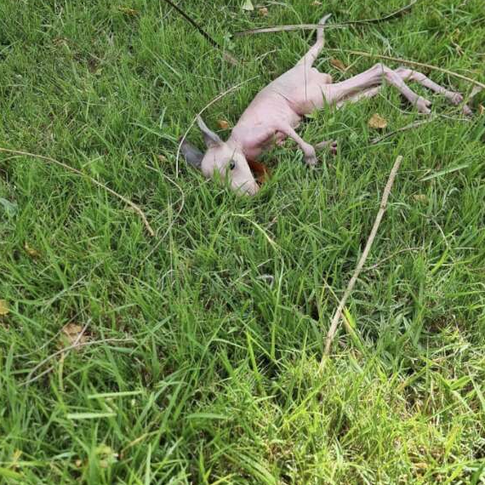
[request] Can I get the width of the thin stick at (361, 262)? Measure in cm. Tell me briefly.
[reply] I'd estimate 0.6 cm.
[request] From the camera, how far is the pink hairless animal? Measure in cm. Tell me briefly.
[reply] The depth is 94.4 cm.
[request] What distance separates the thin stick at (361, 262) from the pink hairless animal at (291, 112)? Measure in cm. Tell me briefly.
[reply] Best guess: 22.6 cm.
[request] What is the distance between the camera and the thin stick at (361, 262)? Measure in cm. Tell me briefly.
[reply] Depth: 78.8 cm.
